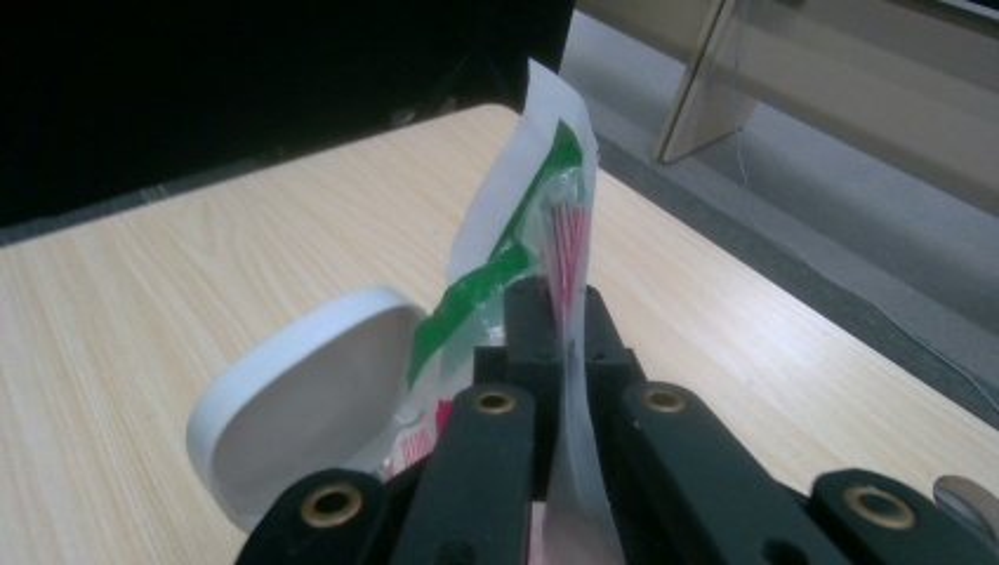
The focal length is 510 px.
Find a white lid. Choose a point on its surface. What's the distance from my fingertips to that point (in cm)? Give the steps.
Where the fingertips would meet: at (539, 312), depth ≈ 11.2 cm
White lid: at (293, 413), depth ≈ 13.4 cm
Ahead = object depth - fingertip depth = 13.4 - 11.2 = 2.2 cm
Right of the fingertips ≈ -6.3 cm
Down from the fingertips ≈ 2.8 cm
Distance = √(ahead² + right² + down²) = √(2.2² + (-6.3)² + 2.8²) = 7.2 cm
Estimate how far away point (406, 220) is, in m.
0.43
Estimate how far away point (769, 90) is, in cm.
145.1
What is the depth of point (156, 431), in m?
0.28
